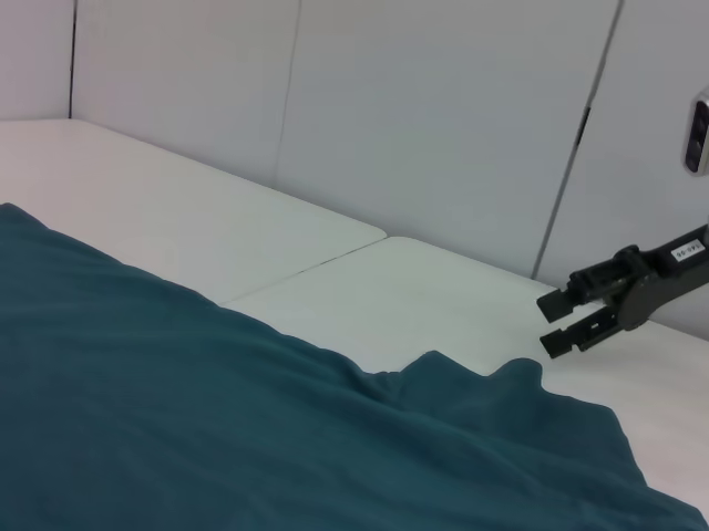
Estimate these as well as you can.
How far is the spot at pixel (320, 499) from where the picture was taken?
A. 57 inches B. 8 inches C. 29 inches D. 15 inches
D.

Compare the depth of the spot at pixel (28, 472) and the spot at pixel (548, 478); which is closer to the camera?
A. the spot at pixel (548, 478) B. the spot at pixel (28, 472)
B.

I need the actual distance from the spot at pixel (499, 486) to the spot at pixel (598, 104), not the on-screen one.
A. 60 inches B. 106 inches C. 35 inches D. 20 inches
D.

